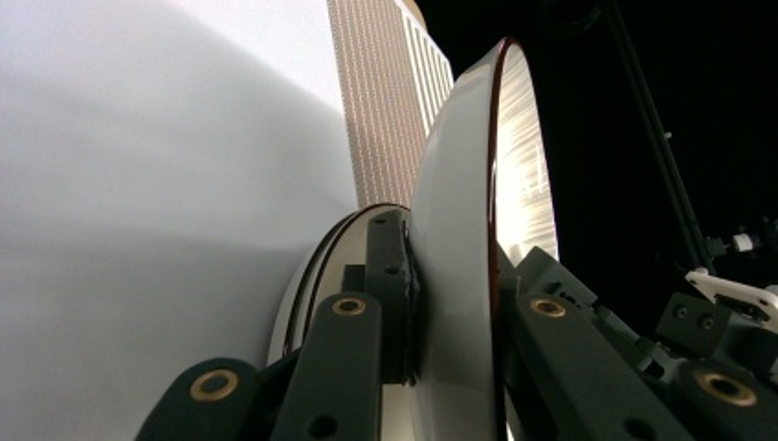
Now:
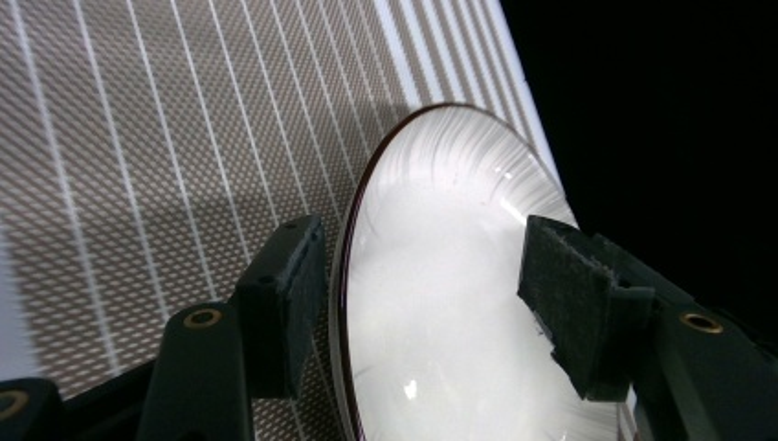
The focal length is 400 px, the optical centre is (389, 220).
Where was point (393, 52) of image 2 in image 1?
[418, 92]
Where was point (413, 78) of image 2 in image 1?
[424, 106]
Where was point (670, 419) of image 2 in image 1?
on the gripper
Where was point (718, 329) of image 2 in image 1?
on the gripper
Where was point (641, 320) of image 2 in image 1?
on the gripper
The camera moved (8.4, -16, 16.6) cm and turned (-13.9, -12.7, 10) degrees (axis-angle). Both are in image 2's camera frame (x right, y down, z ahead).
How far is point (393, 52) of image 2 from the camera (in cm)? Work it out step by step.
Same point in image 1: (418, 92)
Lens distortion: small
Corrected for the turn = (418, 92) rotated by (13.9, 12.7, -10) degrees = (483, -46)
Shift in y = -46 − 52 = -98 px
Pixels from centre = -46 − 220 = -266 px
Depth = (focal length × move down − pixels from centre × move ahead) ÷ shift = (400 × (-16) − (-266) × 16.6) ÷ (-98) = (-6400 − (-4415.6)) ÷ (-98) = -1984.4 ÷ (-98) = 20.2 cm
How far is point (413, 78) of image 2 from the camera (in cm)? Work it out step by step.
Same point in image 1: (424, 106)
Lens distortion: small
Corrected for the turn = (424, 106) rotated by (13.9, 12.7, -10) degrees = (493, -31)
Shift in y = -31 − 78 = -109 px
Pixels from centre = -31 − 220 = -251 px
Depth = (focal length × move down − pixels from centre × move ahead) ÷ shift = (400 × (-16) − (-251) × 16.6) ÷ (-109) = (-6400 − (-4166.6)) ÷ (-109) = -2233.4 ÷ (-109) = 20.5 cm
